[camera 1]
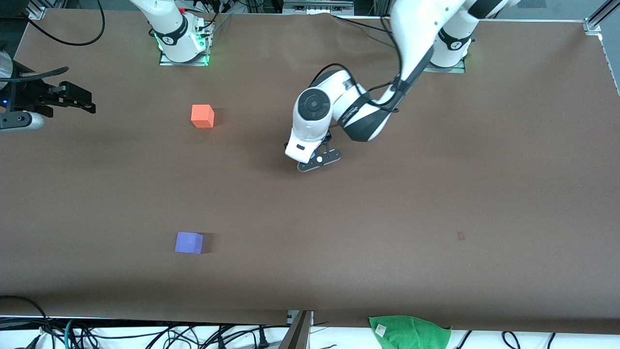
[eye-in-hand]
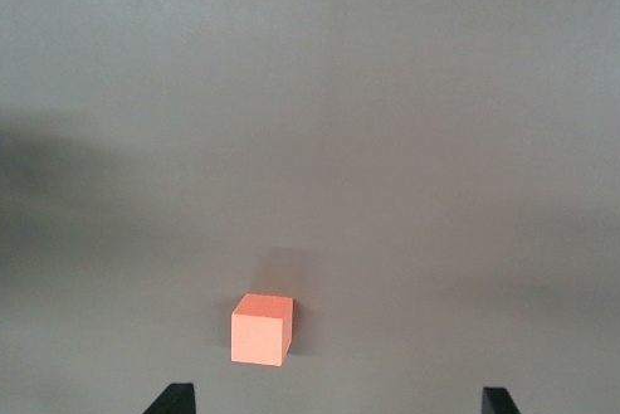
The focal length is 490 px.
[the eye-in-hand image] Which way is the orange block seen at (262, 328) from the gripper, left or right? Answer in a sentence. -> To bring the tool in line with the orange block seen at (262, 328), nudge it left.
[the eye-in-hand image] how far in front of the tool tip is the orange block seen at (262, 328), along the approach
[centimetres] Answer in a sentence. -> The fingertips would draw even with the orange block seen at (262, 328) after a forward move of 39.3 cm.
